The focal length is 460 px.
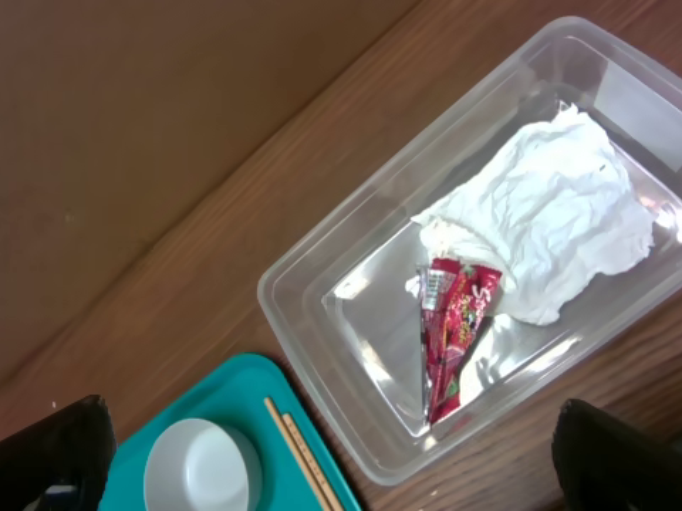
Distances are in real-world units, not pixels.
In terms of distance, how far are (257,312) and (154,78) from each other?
0.817 ft

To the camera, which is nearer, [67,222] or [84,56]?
[84,56]

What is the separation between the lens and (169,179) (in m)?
0.50

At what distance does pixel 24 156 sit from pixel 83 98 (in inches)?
2.87

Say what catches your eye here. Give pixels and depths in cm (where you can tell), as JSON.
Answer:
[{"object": "clear tub", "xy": [350, 284]}, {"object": "wrapper", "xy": [452, 320], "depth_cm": 36.3}]

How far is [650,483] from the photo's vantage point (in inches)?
2.69

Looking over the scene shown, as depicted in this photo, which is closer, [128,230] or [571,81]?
[571,81]

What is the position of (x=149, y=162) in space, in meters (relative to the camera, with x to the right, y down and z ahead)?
(-0.194, -0.095, 0.463)

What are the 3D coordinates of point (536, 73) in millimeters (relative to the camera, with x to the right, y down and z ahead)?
(153, -144, 363)

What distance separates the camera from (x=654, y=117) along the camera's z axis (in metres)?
0.32

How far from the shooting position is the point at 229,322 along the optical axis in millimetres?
506

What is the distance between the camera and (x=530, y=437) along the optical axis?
1.238 feet

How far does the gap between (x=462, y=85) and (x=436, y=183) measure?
0.11 m

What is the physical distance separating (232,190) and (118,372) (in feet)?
0.86

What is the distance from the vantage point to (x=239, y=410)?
0.48 metres

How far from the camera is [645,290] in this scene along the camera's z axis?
1.189 ft

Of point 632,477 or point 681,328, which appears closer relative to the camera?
point 632,477

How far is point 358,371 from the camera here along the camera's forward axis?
0.44 metres
